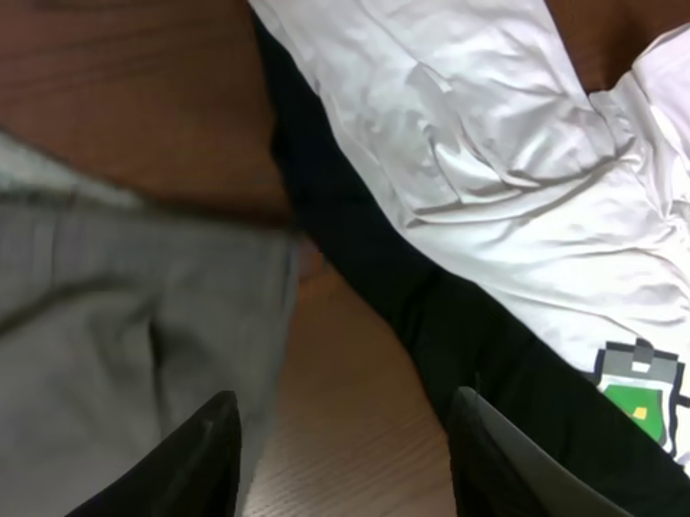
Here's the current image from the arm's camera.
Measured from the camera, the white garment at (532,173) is 13.5 in away.
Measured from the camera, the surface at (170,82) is 12.7 in away.
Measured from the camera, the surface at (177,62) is 12.7 in away.
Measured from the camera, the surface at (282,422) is 12.7 in away.
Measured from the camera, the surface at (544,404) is 13.1 in away.
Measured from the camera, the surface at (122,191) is 12.2 in away.
